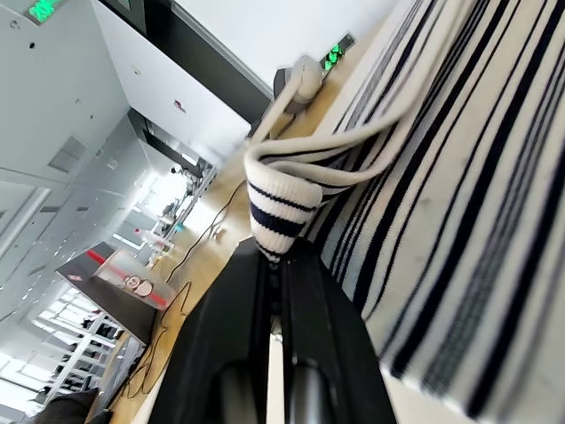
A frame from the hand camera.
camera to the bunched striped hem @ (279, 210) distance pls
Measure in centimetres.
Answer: 6.9 cm
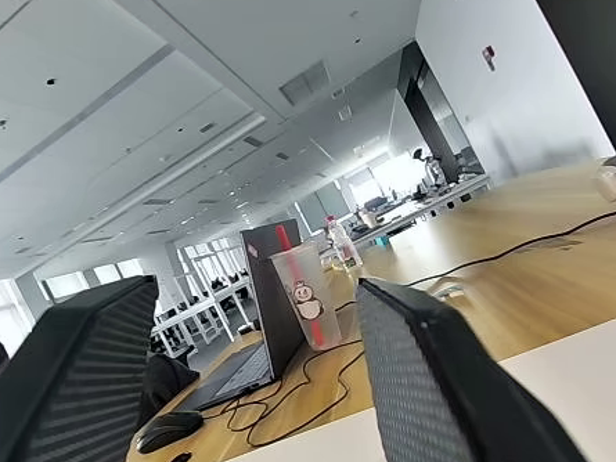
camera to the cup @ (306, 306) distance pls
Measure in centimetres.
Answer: 67.3 cm
